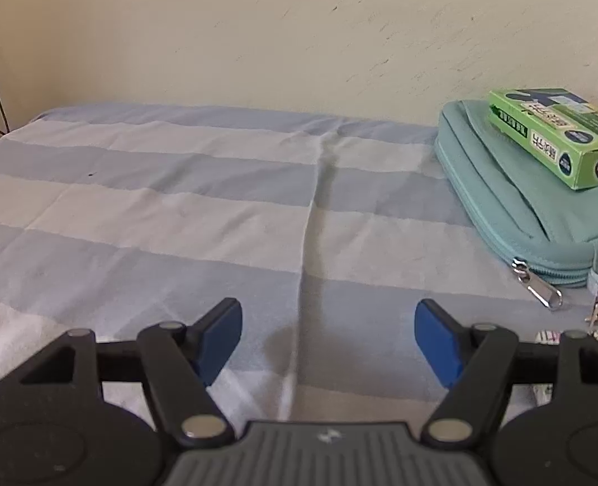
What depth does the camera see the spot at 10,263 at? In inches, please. 8 inches
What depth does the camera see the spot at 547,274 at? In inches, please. 7 inches
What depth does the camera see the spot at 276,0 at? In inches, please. 13 inches
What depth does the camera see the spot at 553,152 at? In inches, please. 9 inches
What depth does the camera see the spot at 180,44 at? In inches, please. 15 inches
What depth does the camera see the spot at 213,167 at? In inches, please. 12 inches
